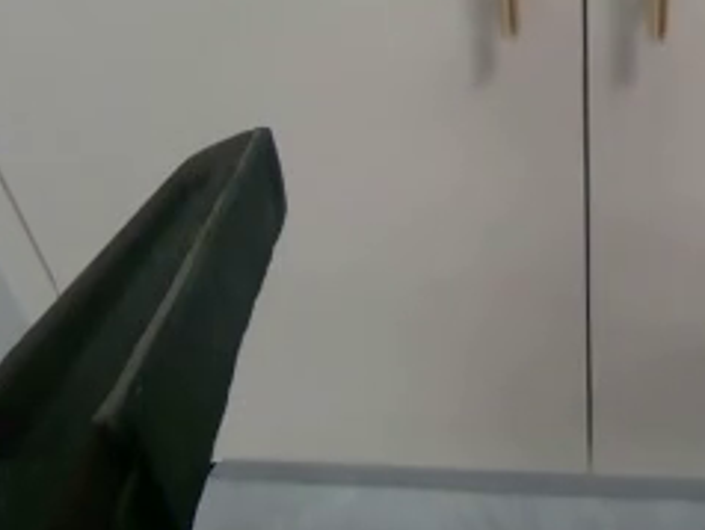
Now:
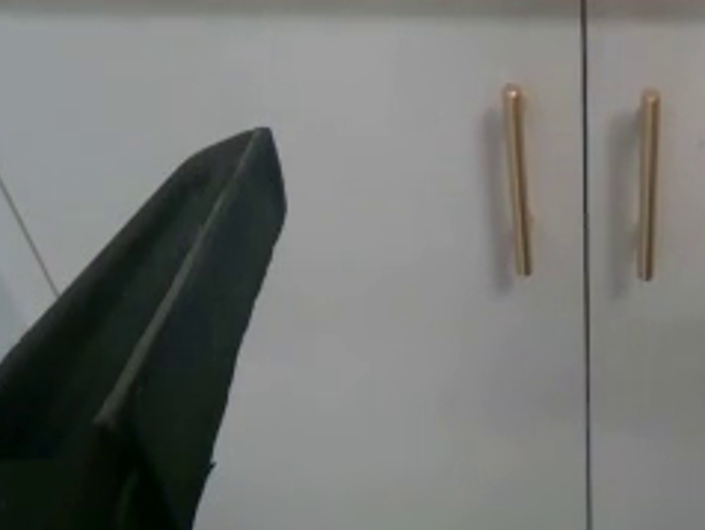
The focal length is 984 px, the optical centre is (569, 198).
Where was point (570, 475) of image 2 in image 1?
[569, 332]
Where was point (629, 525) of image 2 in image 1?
[637, 400]
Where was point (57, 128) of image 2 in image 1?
out of view
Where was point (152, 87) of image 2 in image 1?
out of view
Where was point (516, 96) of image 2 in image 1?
out of view
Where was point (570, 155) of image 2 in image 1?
out of view
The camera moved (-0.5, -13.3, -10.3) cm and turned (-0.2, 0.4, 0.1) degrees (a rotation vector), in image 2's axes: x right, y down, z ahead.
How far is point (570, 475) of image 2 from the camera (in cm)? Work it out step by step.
Match in image 1: (569, 332)
Lens distortion: small
Without the rotation = (569, 332) rotated by (0.2, -0.4, -0.1) degrees = (562, 329)
Shift in y = 329 − 475 = -146 px
Pixels from centre = 329 − 198 = 131 px
Depth = (focal length × move down − pixels from centre × move ahead) / shift = (984 × (-13.3) − 131 × (-10.3)) / (-146) = (-13087.2 − (-1349.3)) / (-146) = -11737.9 / (-146) = 80.4 cm
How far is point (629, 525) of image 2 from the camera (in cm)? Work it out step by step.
Match in image 1: (637, 400)
Lens distortion: small
Without the rotation = (637, 400) rotated by (0.2, -0.4, -0.1) degrees = (630, 396)
Shift in y = 396 − 525 = -129 px
Pixels from centre = 396 − 198 = 198 px
Depth = (focal length × move down − pixels from centre × move ahead) / shift = (984 × (-13.3) − 198 × (-10.3)) / (-129) = (-13087.2 − (-2039.4)) / (-129) = -11047.8 / (-129) = 85.6 cm
